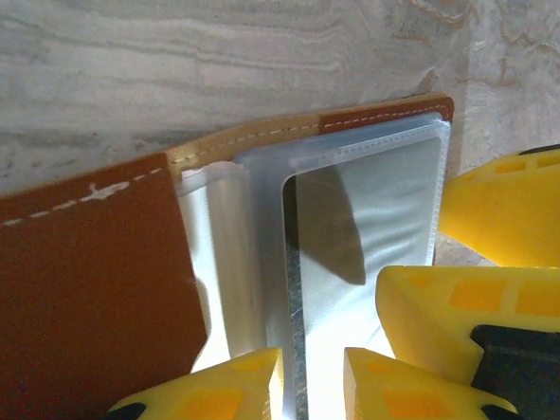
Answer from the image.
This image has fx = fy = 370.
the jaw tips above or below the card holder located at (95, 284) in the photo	Below.
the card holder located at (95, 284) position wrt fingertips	0.04 metres left; 0.04 metres up; 0.02 metres back.
